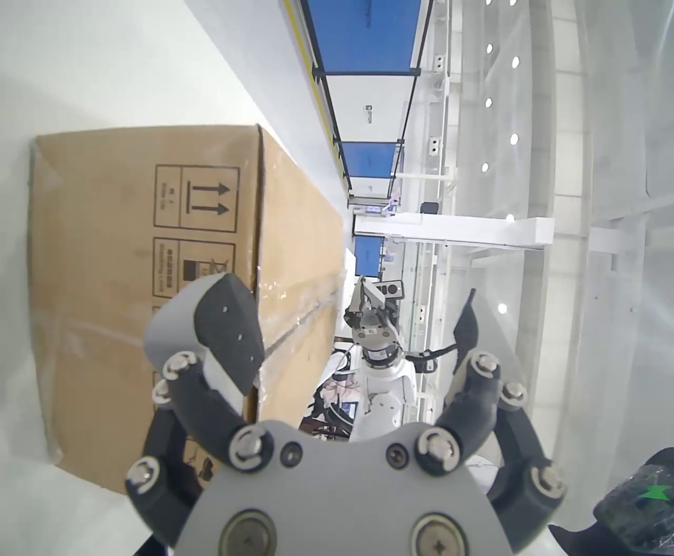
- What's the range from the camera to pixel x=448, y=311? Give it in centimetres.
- About 667.4 cm.
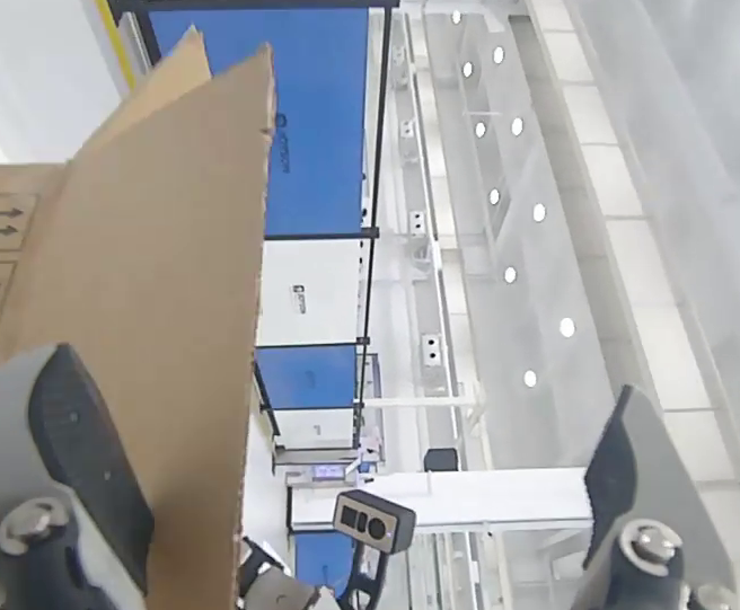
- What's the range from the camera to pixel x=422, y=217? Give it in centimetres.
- About 780.3 cm.
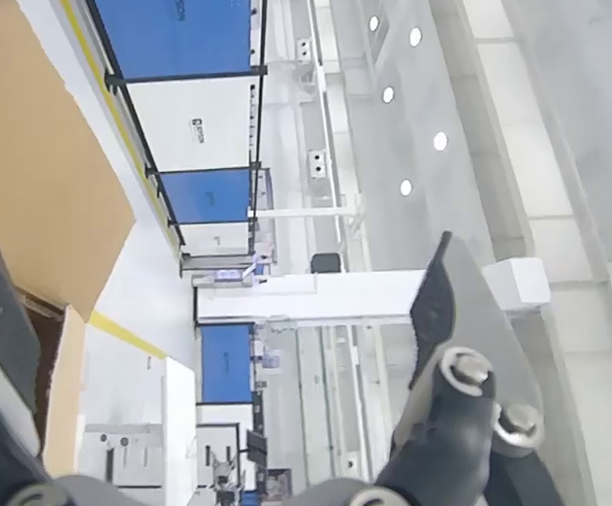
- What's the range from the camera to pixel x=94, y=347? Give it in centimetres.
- About 281.4 cm.
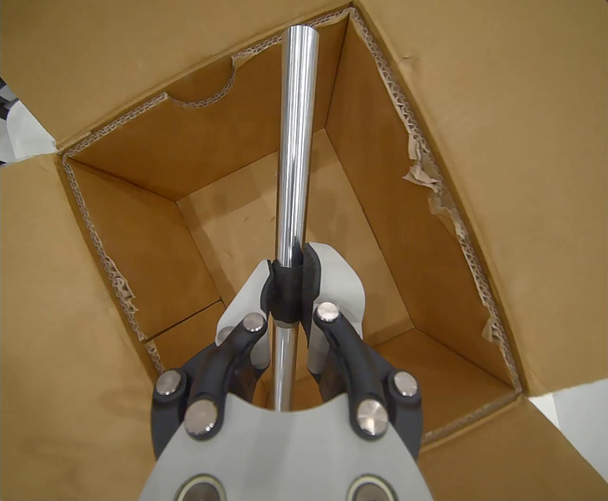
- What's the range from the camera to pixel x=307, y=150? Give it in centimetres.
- About 10.7 cm.
